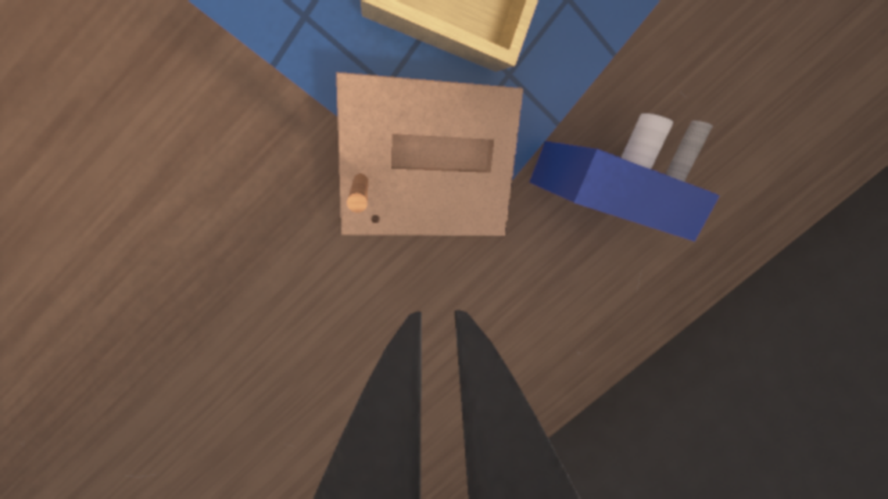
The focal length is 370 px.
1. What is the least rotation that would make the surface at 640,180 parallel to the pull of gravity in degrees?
90
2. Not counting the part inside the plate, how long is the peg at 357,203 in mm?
53
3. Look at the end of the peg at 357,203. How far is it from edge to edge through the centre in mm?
8
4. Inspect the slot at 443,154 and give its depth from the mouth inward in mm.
9
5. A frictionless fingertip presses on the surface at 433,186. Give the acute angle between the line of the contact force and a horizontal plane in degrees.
90
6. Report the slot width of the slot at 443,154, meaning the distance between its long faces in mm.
18
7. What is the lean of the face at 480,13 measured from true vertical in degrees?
90
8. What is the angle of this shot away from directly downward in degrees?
23
